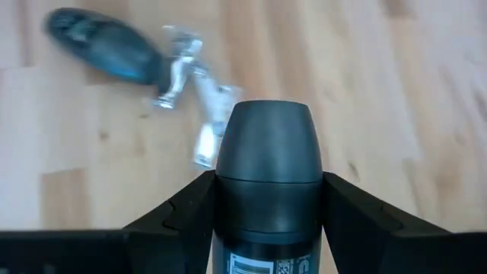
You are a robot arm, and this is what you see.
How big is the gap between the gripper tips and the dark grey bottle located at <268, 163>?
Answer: 2.4 centimetres
